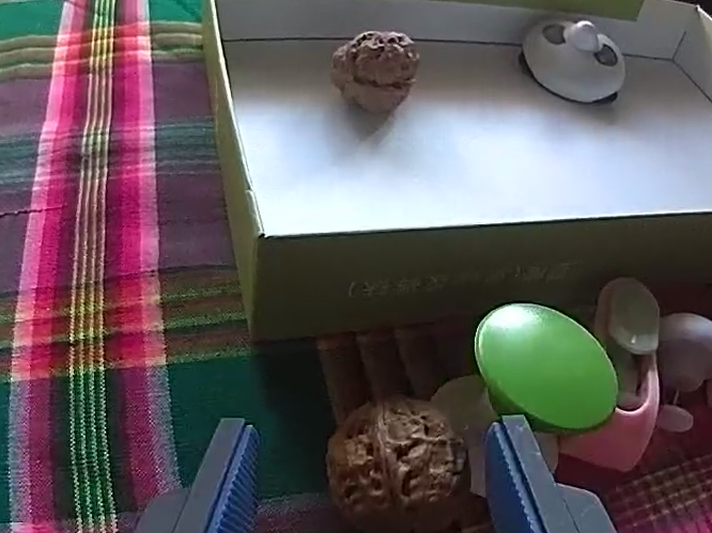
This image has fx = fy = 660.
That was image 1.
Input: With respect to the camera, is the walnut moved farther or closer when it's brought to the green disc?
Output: closer
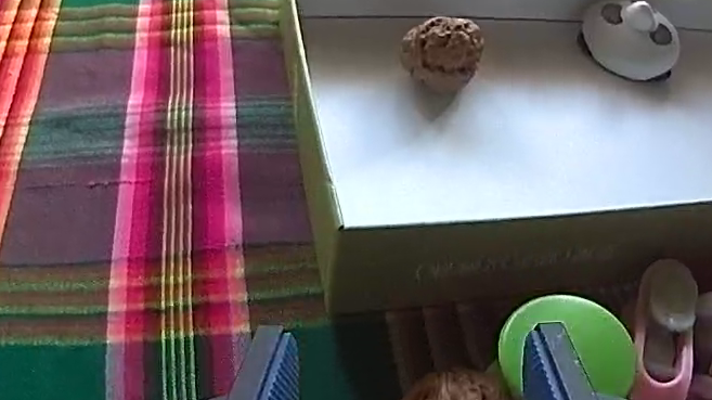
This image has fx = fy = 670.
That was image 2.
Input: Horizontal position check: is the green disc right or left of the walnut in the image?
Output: right
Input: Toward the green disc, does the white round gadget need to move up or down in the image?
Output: down
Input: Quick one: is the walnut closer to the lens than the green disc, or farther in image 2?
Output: farther
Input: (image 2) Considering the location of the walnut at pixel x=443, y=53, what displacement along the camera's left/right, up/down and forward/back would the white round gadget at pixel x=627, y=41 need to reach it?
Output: left by 83 mm; down by 15 mm; back by 43 mm
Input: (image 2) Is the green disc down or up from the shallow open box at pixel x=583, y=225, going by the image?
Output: down
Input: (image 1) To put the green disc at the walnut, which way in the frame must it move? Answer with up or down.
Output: up
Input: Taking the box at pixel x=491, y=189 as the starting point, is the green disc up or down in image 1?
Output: down
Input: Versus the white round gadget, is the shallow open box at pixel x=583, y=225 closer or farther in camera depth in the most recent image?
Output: closer
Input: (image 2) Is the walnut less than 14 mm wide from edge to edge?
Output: no
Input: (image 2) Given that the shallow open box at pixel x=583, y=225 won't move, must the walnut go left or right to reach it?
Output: right
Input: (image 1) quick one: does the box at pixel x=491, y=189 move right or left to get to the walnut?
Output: left
